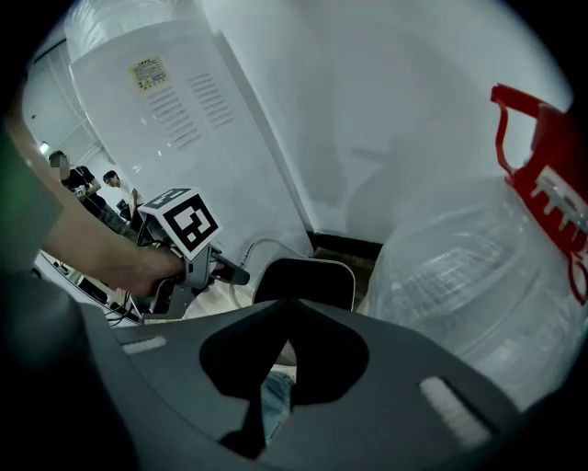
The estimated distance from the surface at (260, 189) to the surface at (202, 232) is 19.5 cm.
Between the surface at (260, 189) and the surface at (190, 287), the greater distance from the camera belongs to the surface at (260, 189).
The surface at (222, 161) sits 22.8 cm from the camera.
